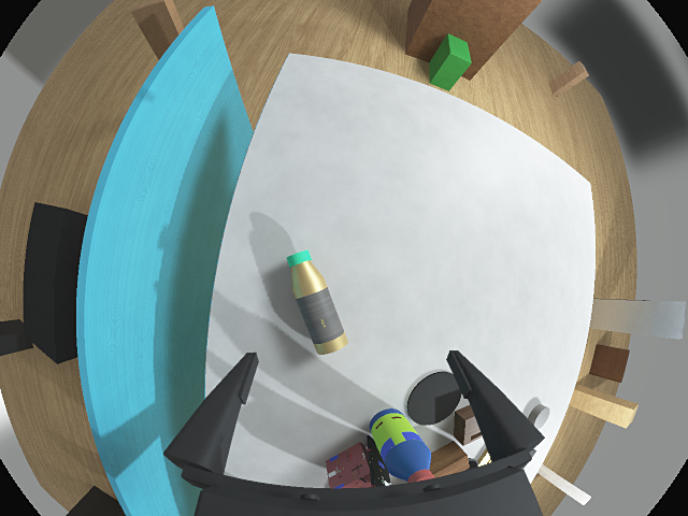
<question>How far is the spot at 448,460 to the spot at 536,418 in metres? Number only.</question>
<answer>0.259</answer>
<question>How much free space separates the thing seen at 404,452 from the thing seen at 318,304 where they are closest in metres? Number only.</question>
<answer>0.140</answer>
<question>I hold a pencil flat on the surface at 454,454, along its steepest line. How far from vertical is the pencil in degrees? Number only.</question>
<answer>1</answer>
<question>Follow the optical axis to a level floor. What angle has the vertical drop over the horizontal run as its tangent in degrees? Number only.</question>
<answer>81</answer>
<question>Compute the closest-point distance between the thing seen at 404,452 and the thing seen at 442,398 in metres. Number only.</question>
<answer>0.008</answer>
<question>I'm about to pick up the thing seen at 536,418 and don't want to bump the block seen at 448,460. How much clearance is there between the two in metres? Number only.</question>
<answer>0.208</answer>
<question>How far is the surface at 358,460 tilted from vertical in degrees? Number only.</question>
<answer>0</answer>
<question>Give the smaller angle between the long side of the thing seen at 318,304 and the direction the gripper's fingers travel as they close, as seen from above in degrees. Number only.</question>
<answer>69</answer>
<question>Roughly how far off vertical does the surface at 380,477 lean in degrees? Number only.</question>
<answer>11</answer>
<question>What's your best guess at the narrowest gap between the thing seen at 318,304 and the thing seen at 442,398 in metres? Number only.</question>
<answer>0.145</answer>
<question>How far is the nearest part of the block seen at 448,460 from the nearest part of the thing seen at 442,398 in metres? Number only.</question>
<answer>0.070</answer>
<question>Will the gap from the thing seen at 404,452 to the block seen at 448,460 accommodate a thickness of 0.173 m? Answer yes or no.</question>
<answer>no</answer>
